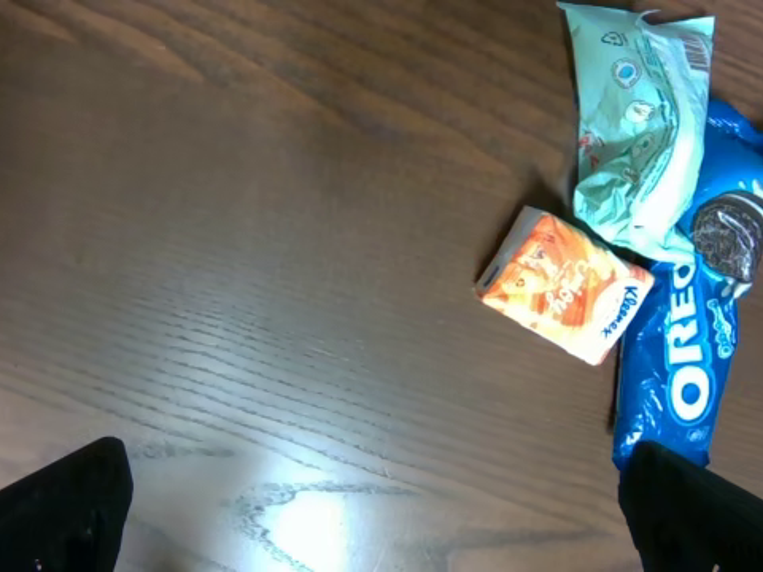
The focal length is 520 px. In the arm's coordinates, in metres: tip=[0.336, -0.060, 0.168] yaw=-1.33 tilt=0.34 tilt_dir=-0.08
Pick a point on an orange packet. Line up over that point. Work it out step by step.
Orange packet: at (557, 283)
Spot straight below the gripper: (334, 304)
Gap right in the image ~ 0.104 m
Gap up in the image ~ 0.015 m
Image right, in the arm's axes = (cos(yaw), sin(yaw)) = (cos(-1.33), sin(-1.33)) = (0.238, -0.971)
Image up, in the arm's axes = (-sin(yaw), cos(yaw)) = (0.971, 0.238)
Move = gap right * image right + gap up * image up = 0.104 * (0.238, -0.971) + 0.015 * (0.971, 0.238) = (0.039, -0.097) m
Target = tip + move = (0.336, -0.060) + (0.039, -0.097) = (0.375, -0.157) m
Distance to move = sqrt(0.039**2 + (-0.097)**2) = 0.105 m
Lined up already (within 0.02 m)? 0.105 >= 0.02, so no
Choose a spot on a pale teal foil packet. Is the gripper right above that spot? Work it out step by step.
Pale teal foil packet: at (642, 62)
Spot straight below the gripper: (334, 304)
Gap right in the image ~ 0.135 m
Gap up in the image ~ 0.115 m
Image right, in the arm's axes = (cos(yaw), sin(yaw)) = (cos(-1.33), sin(-1.33)) = (0.238, -0.971)
Image up, in the arm's axes = (-sin(yaw), cos(yaw)) = (0.971, 0.238)
Move = gap right * image right + gap up * image up = 0.135 * (0.238, -0.971) + 0.115 * (0.971, 0.238) = (0.144, -0.104) m
Target = tip + move = (0.336, -0.060) + (0.144, -0.104) = (0.480, -0.164) m
Distance to move = sqrt(0.144**2 + (-0.104)**2) = 0.178 m
Lined up (within 0.02 m)? 0.178 >= 0.02, so no
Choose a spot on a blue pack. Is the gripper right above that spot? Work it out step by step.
Blue pack: at (681, 336)
Spot straight below the gripper: (334, 304)
Gap right in the image ~ 0.174 m
Gap up in the image ~ -0.013 m
Image right, in the arm's axes = (cos(yaw), sin(yaw)) = (cos(-1.33), sin(-1.33)) = (0.238, -0.971)
Image up, in the arm's axes = (-sin(yaw), cos(yaw)) = (0.971, 0.238)
Move = gap right * image right + gap up * image up = 0.174 * (0.238, -0.971) + (-0.013) * (0.971, 0.238) = (0.029, -0.172) m
Target = tip + move = (0.336, -0.060) + (0.029, -0.172) = (0.365, -0.232) m
Distance to move = sqrt(0.029**2 + (-0.172)**2) = 0.174 m
Lined up (within 0.02 m)? 0.174 >= 0.02, so no
